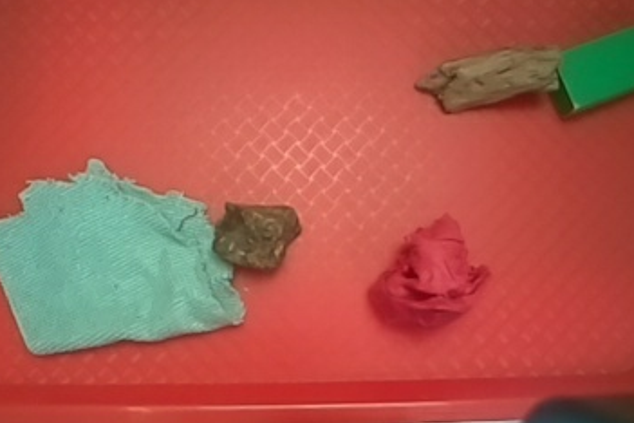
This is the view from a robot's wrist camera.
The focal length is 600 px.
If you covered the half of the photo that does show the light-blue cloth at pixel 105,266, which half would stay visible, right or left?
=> Right
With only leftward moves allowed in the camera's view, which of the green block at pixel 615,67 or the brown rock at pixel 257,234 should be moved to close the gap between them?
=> The green block
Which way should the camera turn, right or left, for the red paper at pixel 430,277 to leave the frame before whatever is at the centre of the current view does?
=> Left
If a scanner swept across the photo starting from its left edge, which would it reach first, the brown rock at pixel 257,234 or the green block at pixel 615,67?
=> The brown rock
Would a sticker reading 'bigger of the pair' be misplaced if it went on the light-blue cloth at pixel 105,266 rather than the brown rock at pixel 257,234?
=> No
